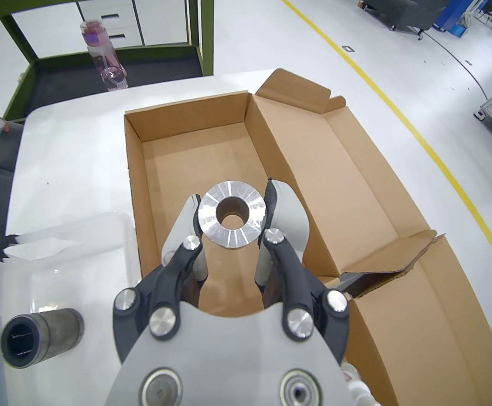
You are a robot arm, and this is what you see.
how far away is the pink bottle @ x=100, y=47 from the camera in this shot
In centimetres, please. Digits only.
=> 50.4
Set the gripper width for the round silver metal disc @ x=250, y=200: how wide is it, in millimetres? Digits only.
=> 38
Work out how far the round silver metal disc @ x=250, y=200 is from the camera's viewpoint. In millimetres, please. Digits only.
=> 109
